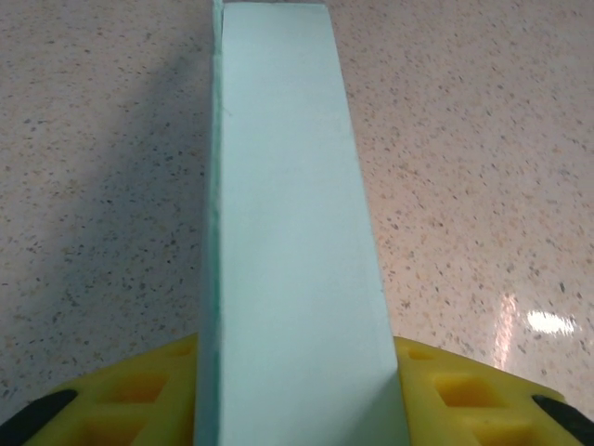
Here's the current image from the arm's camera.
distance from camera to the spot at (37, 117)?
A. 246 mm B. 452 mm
A
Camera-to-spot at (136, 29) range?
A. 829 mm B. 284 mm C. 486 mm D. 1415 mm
B
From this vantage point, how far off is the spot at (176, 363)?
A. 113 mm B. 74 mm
B
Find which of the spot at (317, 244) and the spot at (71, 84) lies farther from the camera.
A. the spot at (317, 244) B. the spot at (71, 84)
B
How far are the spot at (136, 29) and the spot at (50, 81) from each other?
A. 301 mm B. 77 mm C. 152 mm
B
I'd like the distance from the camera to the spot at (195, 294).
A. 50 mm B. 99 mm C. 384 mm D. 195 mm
D
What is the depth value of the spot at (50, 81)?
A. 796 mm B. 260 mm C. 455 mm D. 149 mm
B
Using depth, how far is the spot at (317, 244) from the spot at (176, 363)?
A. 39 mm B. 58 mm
A
